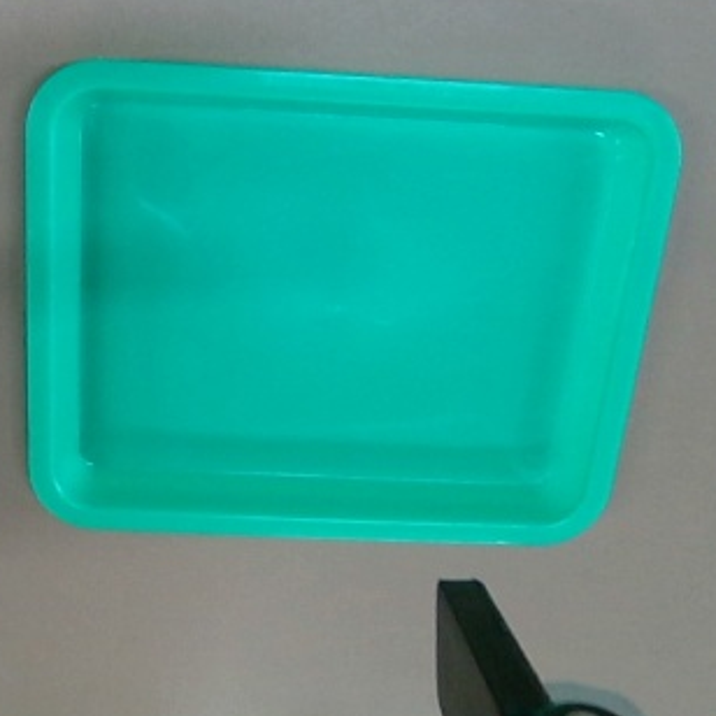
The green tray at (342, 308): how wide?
332 mm
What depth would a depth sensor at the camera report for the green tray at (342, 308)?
502 mm
